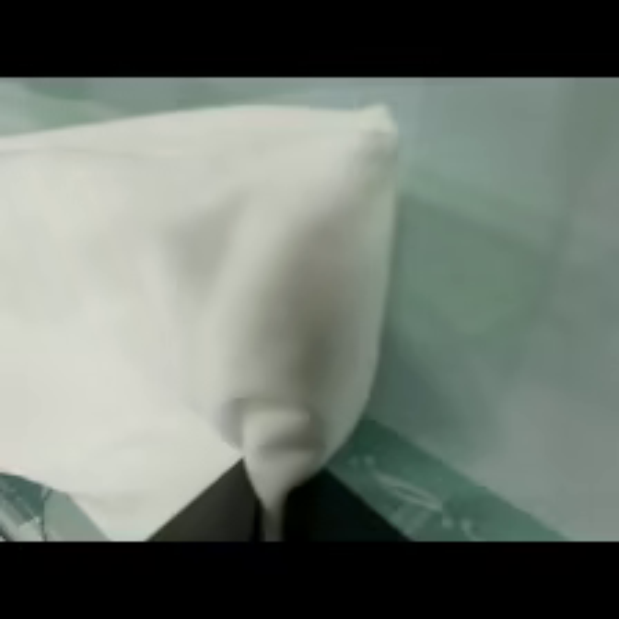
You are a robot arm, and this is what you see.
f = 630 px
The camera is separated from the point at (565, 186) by 5.2 inches.
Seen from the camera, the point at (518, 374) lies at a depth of 6.2 inches.
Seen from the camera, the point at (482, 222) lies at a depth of 5.9 inches.
